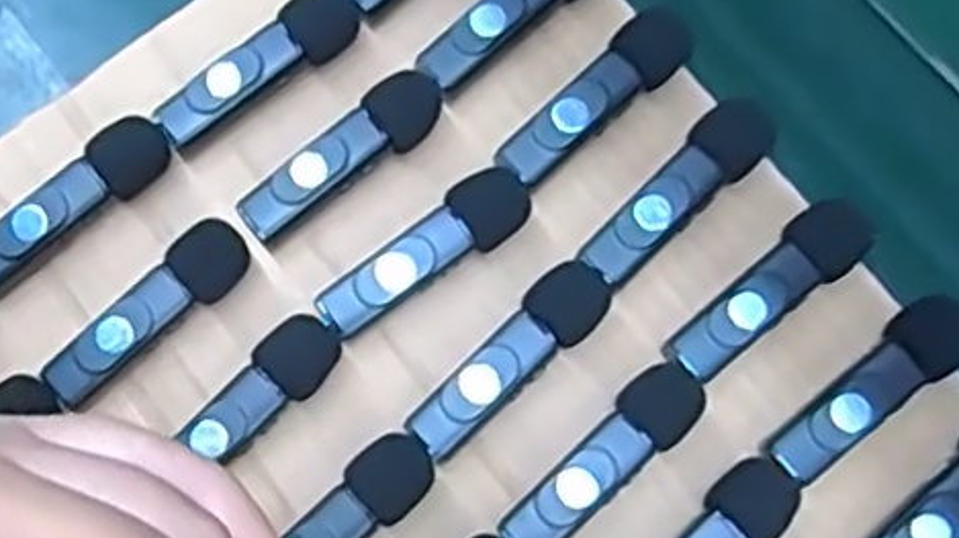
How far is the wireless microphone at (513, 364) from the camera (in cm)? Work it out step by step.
Opposite edges: (425, 445), (599, 272)
Real size across the line of sight ~ 6.6 cm
Size in pixels = sqrt((599 - 425)**2 + (445 - 272)**2) = 245 px
Focal length ~ 1170 px
Distance = focal length * real size / size in pixels = 1170 * 6.6 / 245 = 31.5 cm
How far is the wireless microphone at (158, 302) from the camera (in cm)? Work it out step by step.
Opposite edges: (54, 393), (239, 234)
Real size across the line of sight ~ 6.6 cm
Size in pixels = sqrt((239 - 54)**2 + (393 - 234)**2) = 244 px
Distance = focal length * real size / size in pixels = 1170 * 6.6 / 244 = 31.6 cm
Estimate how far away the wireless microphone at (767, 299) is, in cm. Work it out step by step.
Opposite edges: (690, 373), (858, 209)
Real size across the line of sight ~ 6.4 cm
Size in pixels = sqrt((858 - 690)**2 + (373 - 209)**2) = 235 px
Distance = focal length * real size / size in pixels = 1170 * 6.4 / 235 = 31.9 cm
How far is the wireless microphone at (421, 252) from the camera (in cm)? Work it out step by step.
Opposite edges: (333, 328), (519, 179)
Real size across the line of sight ~ 6.6 cm
Size in pixels = sqrt((519 - 333)**2 + (328 - 179)**2) = 238 px
Distance = focal length * real size / size in pixels = 1170 * 6.6 / 238 = 32.4 cm
